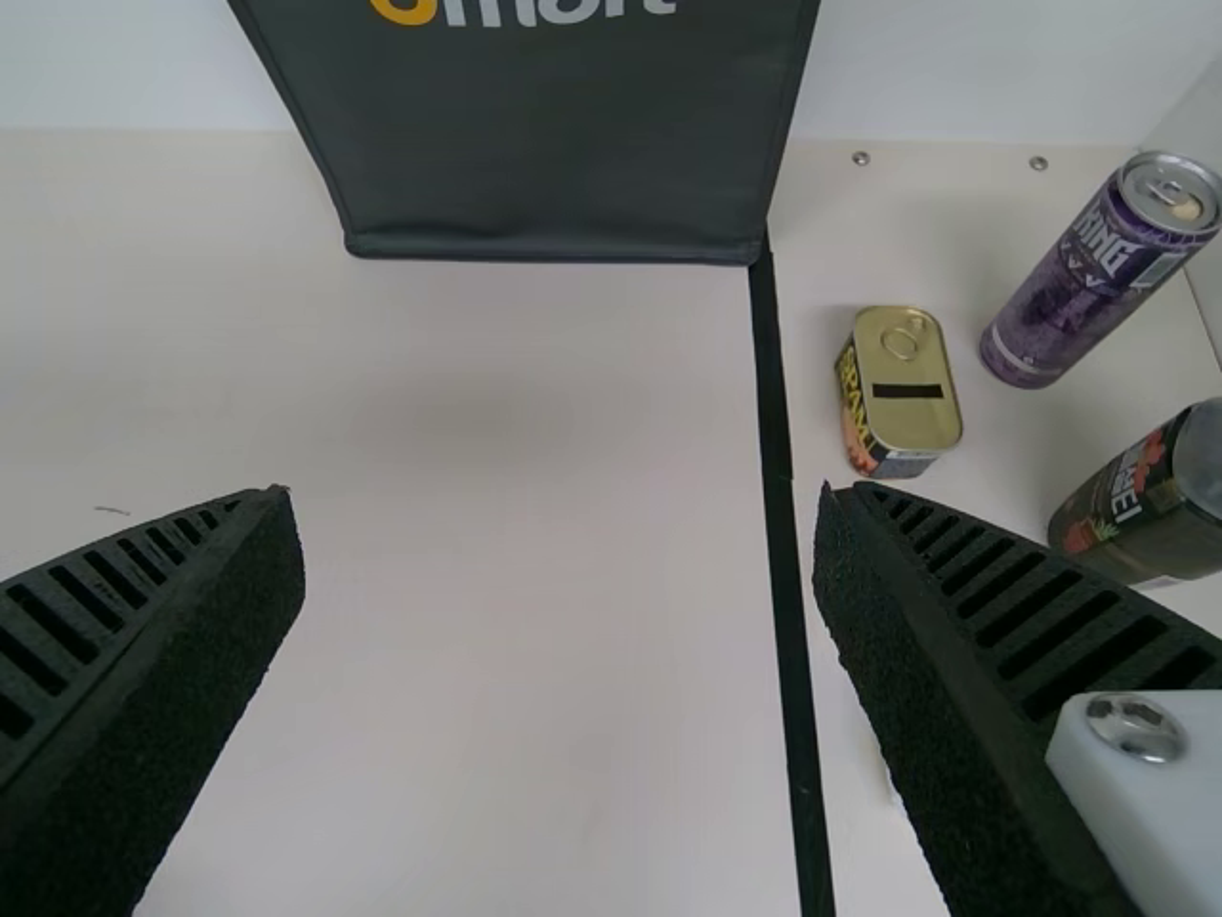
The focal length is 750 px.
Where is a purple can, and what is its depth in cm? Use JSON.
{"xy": [1156, 211], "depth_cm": 37.2}
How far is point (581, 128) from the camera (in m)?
0.44
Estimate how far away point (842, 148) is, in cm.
59.2
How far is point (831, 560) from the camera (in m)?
0.11
